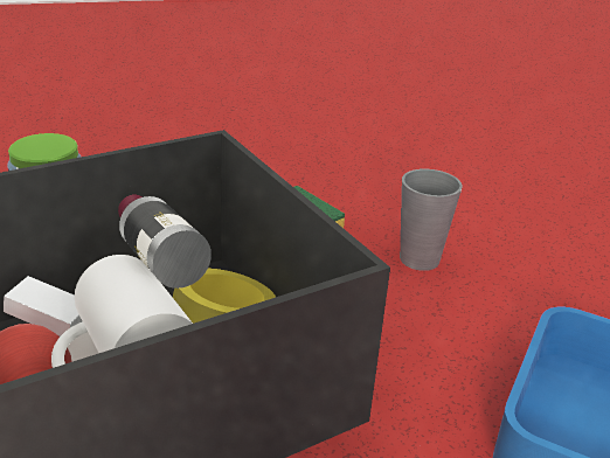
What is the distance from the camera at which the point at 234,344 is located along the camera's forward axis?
0.531 meters

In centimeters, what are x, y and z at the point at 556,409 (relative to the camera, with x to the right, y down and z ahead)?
(23.5, 16.9, 69.7)

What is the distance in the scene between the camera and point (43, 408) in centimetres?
46.5

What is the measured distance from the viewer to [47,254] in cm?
74.5

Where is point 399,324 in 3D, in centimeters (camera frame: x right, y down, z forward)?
(10.2, 10.3, 79.6)

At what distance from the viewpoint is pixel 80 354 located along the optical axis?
2.325ft

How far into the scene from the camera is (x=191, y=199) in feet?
2.654

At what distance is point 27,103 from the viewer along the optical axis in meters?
1.266

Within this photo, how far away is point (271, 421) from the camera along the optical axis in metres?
0.597

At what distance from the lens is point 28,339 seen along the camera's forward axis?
61.0 cm

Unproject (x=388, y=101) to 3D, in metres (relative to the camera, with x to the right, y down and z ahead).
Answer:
(0.157, -0.241, 1.366)

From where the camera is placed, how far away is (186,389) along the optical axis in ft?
1.728
